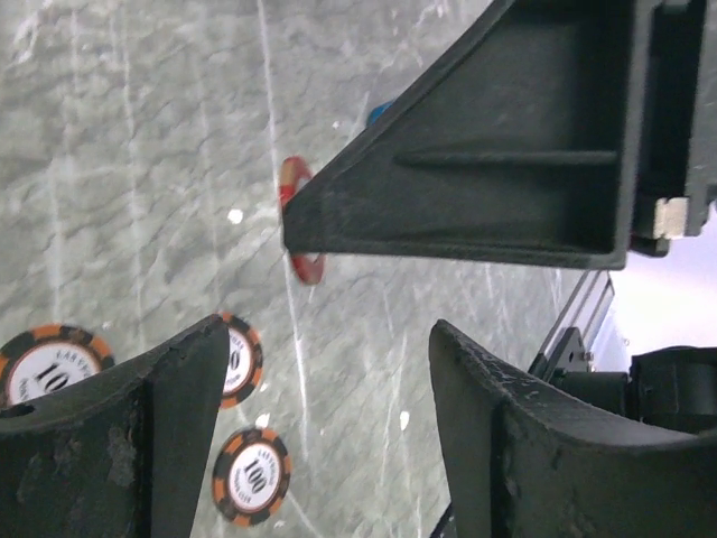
camera to the spot at (649,238) distance pls
[m]
=> 0.119 m
What is the depth value of the spot at (109,396)? [m]
=> 0.084 m
Of the spot at (687,293) and the spot at (291,95), which one is farther from the camera?
=> The spot at (687,293)
Estimate depth: the spot at (514,50). [m]
=> 0.111 m
What depth does the camera see the spot at (384,397) at? [m]
=> 0.283 m
How far from the camera would you say the spot at (409,434) is? [m]
=> 0.296 m
